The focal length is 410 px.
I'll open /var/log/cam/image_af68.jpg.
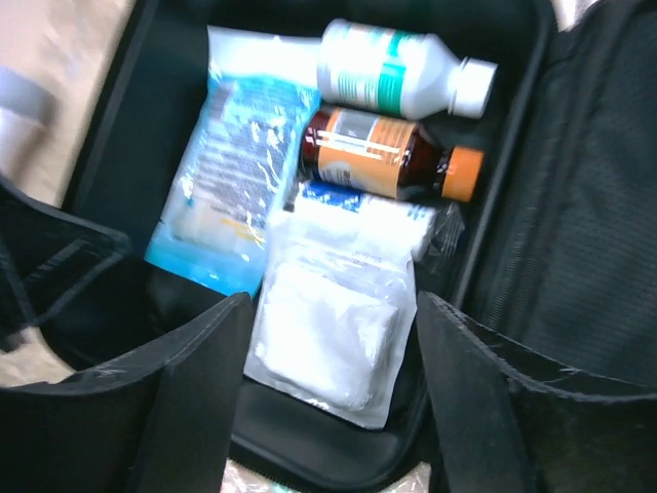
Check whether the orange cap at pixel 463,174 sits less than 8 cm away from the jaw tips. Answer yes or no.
No
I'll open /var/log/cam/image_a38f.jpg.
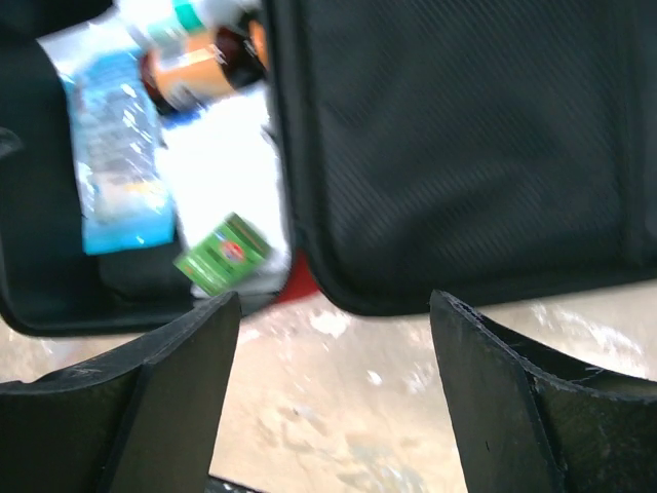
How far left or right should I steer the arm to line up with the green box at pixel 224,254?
Left 7.0 cm
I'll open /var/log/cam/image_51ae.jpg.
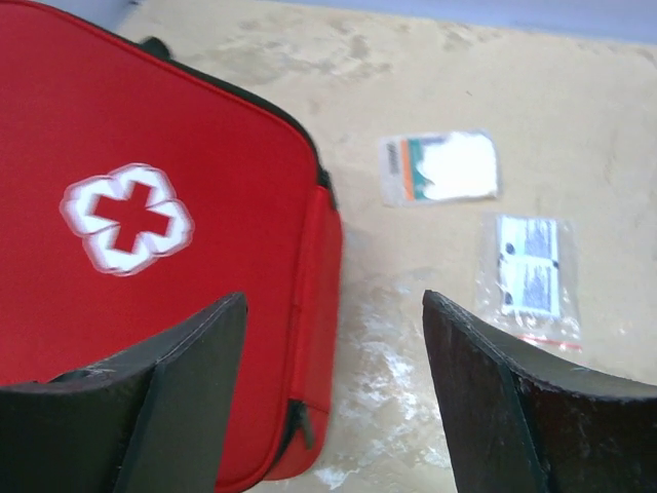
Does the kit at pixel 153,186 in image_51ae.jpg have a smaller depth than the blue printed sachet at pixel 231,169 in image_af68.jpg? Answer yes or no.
Yes
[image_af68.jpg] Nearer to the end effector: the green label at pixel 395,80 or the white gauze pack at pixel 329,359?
The white gauze pack
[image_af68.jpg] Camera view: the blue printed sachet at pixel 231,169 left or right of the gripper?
Left
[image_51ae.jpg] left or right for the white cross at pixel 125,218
Left
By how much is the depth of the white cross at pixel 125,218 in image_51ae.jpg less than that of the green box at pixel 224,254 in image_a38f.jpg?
3.4 cm
